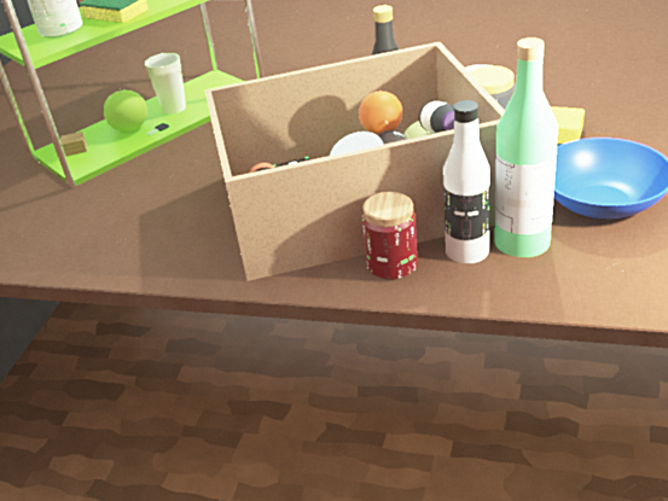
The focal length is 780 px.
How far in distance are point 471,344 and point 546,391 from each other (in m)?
0.216

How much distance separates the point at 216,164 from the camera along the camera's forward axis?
1.400 meters

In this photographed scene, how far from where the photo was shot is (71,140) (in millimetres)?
1452

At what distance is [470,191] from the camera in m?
1.031

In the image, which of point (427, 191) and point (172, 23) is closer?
point (427, 191)

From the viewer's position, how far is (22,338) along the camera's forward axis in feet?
6.703

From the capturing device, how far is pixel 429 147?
1.064 m

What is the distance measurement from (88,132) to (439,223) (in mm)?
778

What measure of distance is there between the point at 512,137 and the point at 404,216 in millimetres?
171

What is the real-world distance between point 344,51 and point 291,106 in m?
0.495

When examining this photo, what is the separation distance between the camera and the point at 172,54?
1.534 m

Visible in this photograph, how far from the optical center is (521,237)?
108.3 centimetres

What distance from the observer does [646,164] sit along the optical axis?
119.0 cm

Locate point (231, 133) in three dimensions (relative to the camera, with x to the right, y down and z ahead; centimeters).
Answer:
(-17.3, -19.8, 130.4)

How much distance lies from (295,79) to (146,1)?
368mm

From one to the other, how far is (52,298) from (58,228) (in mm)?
159

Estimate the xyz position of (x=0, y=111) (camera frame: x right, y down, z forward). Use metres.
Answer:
(-0.738, -0.308, 1.689)

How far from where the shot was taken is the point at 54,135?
1319 mm

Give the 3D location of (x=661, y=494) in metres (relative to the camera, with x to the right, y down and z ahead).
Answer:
(0.629, 0.469, 1.542)
